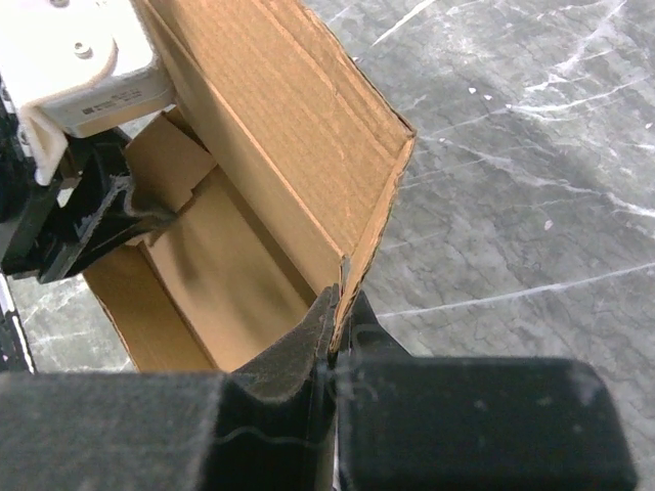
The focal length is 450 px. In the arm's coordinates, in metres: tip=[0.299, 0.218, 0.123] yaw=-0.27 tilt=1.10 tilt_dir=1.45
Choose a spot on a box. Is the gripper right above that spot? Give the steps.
Box: at (272, 161)
Going straight down, the gripper lands at: (407, 314)
Gap right in the image ≈ -0.018 m
Gap up in the image ≈ 0.043 m
Image right, in the arm's axes = (cos(yaw), sin(yaw)) = (cos(-0.27), sin(-0.27)) = (0.964, -0.267)
Image up, in the arm's axes = (-sin(yaw), cos(yaw)) = (0.267, 0.964)
Move = gap right × image right + gap up × image up = -0.018 × (0.964, -0.267) + 0.043 × (0.267, 0.964) = (-0.006, 0.046) m
Goal = tip + move = (0.299, 0.218) + (-0.006, 0.046) = (0.293, 0.264) m
Distance to move = √((-0.006)² + 0.046²) = 0.046 m
Lined up (within 0.02 m)? 0.046 ≥ 0.02, so no
